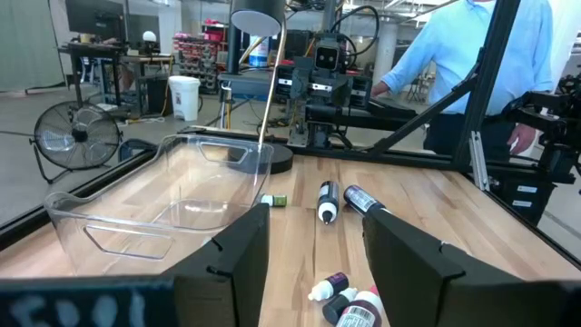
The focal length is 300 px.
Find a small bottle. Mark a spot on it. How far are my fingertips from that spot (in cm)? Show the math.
Where the fingertips would meet: pixel (320, 217), depth ≈ 11.0 cm
Small bottle: pixel (333, 284), depth ≈ 31.1 cm
Forward = object depth - fingertip depth = 31.1 - 11.0 = 20.1 cm
Right of the fingertips ≈ 3.3 cm
Down from the fingertips ≈ 10.6 cm
Total distance = √(forward² + right² + down²) = √(20.1² + 3.3² + 10.6²) = 23.0 cm
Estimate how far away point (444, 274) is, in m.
0.061
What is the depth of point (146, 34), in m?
3.725
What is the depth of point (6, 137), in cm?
248.3
